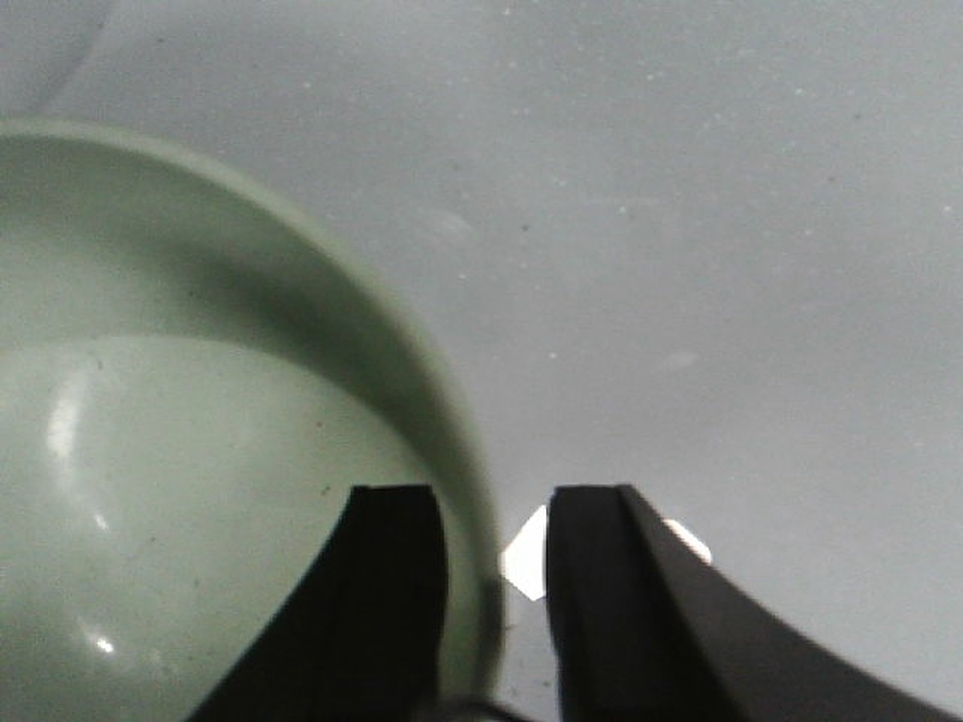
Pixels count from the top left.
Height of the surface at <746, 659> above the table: 86 mm
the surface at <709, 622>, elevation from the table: 81 mm
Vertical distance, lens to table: 155 mm
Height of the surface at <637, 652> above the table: 80 mm
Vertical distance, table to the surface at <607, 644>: 80 mm
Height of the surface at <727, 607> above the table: 78 mm
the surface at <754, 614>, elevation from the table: 79 mm
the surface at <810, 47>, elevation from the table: 0 mm
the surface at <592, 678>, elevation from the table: 84 mm
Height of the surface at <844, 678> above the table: 88 mm
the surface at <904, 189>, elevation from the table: 0 mm
